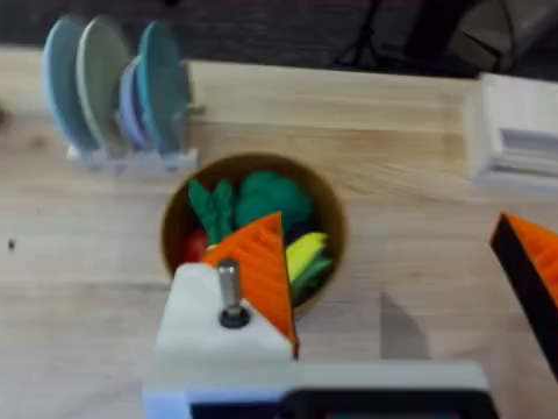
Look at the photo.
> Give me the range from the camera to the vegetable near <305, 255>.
32.9 cm, roughly.
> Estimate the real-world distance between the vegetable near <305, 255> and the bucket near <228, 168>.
Best guess: 9.4 cm.
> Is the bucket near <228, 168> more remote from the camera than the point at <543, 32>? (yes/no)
no
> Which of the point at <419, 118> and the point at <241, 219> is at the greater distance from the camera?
That would be the point at <419, 118>.
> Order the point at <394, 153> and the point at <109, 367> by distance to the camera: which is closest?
I'd say the point at <109, 367>.
